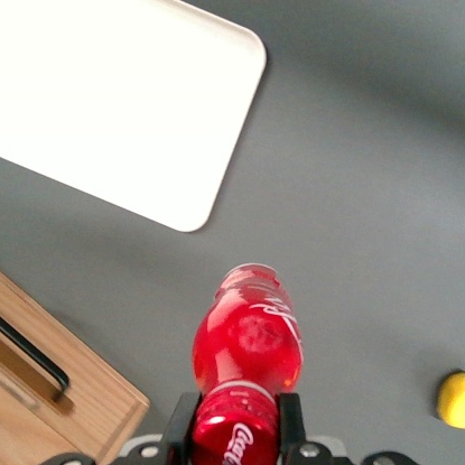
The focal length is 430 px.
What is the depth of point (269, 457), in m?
0.123
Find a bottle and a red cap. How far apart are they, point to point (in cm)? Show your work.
Bottle: at (248, 359), depth ≈ 16.6 cm
Red cap: at (235, 434), depth ≈ 12.1 cm
Gap in the image plane ≈ 1.2 cm
Depth gap = 16.6 - 12.1 = 4.5 cm
Total distance = sqrt(gap in the image plane^2 + depth gap^2) = sqrt(1.2^2 + 4.5^2) = 4.7 cm
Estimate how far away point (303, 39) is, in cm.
52.8
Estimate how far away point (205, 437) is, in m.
0.122
